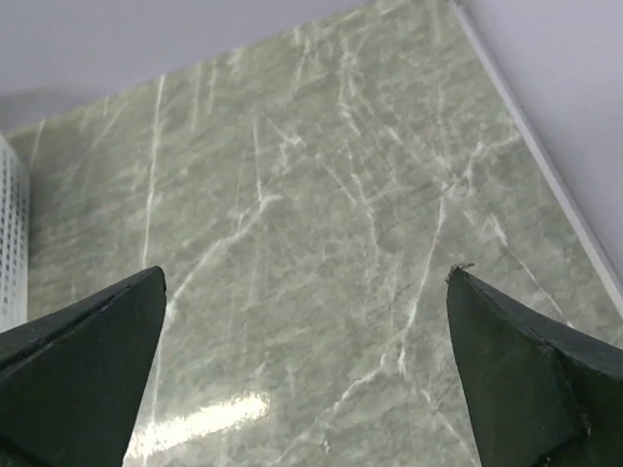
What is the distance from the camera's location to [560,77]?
406 millimetres

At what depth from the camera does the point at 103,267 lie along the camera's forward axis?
0.488 meters

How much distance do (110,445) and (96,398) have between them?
0.049 feet

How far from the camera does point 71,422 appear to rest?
0.321 ft

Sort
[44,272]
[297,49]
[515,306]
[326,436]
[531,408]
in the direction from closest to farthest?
[531,408], [515,306], [326,436], [44,272], [297,49]

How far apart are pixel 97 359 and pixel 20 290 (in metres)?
0.436

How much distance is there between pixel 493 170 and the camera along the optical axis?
452 millimetres

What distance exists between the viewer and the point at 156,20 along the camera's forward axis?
0.494 metres

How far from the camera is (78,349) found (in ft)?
0.328

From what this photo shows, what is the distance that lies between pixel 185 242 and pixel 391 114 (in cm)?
24.1

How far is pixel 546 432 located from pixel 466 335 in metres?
0.046

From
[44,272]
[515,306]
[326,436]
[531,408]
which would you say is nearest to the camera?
[531,408]

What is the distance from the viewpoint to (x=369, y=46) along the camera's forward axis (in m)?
0.521

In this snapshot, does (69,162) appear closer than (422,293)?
No

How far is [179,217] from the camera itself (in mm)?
492

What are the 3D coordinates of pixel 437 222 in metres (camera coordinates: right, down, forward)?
(0.115, -0.010, 0.444)

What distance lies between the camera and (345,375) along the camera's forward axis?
0.415m

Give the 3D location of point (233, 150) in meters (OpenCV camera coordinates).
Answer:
(-0.081, -0.086, 0.507)

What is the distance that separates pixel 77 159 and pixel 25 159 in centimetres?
6.7

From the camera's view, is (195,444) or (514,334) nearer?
(514,334)

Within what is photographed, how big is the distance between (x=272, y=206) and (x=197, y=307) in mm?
119

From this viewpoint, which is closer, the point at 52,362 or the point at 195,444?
the point at 52,362

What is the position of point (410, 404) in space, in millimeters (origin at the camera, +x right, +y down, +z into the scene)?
(81, 139, 399)
